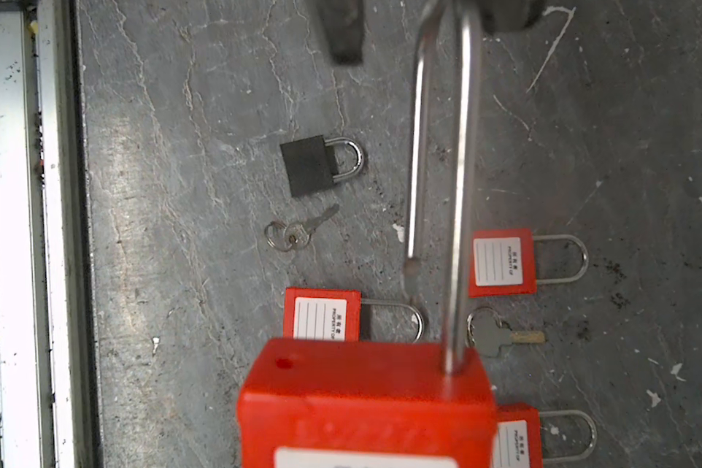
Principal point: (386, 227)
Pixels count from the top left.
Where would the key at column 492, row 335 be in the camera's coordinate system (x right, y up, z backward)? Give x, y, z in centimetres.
8.3, -6.0, -31.8
